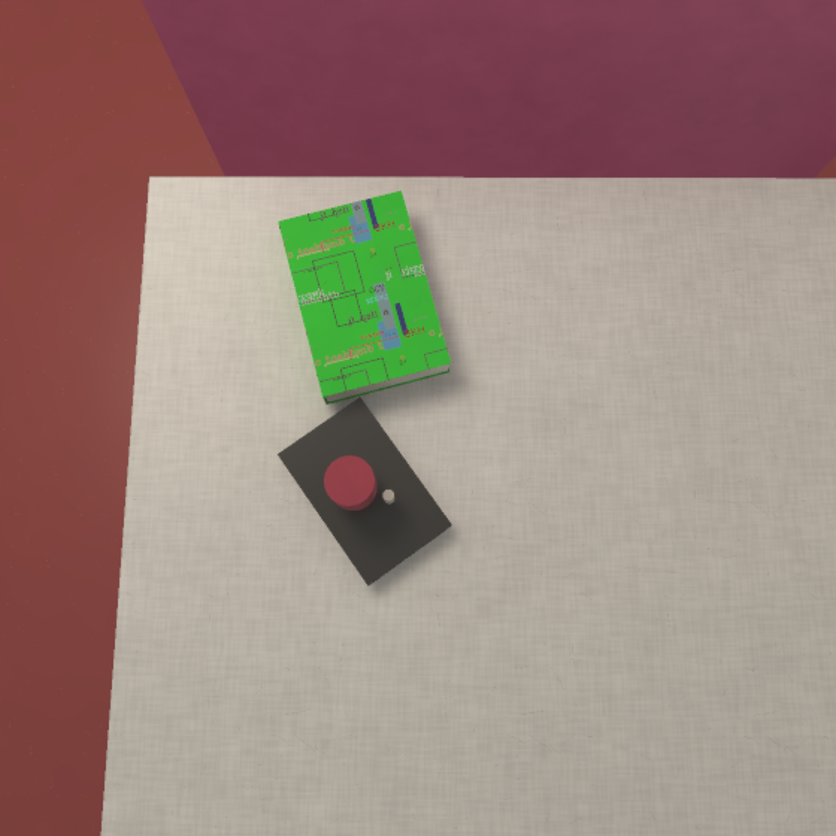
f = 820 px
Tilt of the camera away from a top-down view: 11 degrees
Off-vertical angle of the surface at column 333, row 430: 90 degrees
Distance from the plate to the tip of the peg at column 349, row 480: 5.0 centimeters
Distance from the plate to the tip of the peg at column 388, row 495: 2.7 centimeters
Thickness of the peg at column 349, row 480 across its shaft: 4.5 centimeters
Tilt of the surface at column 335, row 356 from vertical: 90 degrees
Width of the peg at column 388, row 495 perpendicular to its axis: 1.0 centimeters
